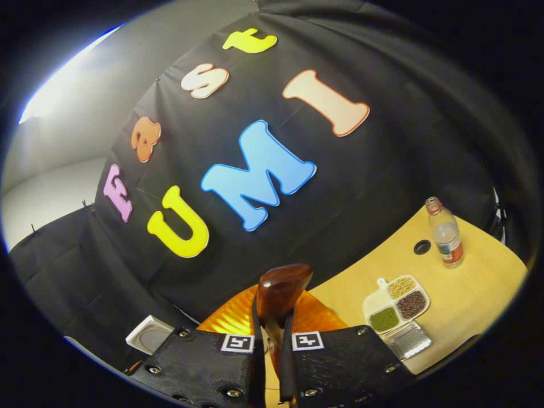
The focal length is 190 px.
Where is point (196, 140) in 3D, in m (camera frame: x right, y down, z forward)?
(-0.286, -0.276, 0.617)

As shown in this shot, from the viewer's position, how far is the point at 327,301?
0.493 meters

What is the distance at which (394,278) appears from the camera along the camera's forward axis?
1.200 feet

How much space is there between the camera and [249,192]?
2.037 ft

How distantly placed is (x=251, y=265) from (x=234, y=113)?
0.655m

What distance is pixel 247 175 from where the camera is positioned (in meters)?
0.610

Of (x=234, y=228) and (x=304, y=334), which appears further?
(x=234, y=228)

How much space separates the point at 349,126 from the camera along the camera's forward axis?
50.8 centimetres

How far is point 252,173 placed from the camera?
60.6cm

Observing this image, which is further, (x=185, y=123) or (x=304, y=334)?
(x=185, y=123)

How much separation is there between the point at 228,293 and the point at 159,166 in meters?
0.717

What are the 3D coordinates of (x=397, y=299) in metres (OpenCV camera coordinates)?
(0.296, 0.252, 0.294)

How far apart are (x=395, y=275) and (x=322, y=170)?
423mm

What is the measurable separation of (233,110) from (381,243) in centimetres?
77.0

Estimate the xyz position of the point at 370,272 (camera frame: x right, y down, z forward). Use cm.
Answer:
(30.1, 23.7, 46.1)

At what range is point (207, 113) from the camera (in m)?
0.592

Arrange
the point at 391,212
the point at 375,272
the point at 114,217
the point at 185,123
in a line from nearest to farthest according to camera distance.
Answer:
the point at 375,272 → the point at 391,212 → the point at 185,123 → the point at 114,217

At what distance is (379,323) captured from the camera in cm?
27.3

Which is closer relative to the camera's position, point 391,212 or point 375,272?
point 375,272

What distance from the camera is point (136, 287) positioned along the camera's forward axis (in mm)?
709

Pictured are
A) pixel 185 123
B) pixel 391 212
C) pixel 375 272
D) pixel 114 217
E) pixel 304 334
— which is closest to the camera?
pixel 304 334

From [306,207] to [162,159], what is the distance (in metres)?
0.624

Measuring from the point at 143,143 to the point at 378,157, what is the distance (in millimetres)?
986
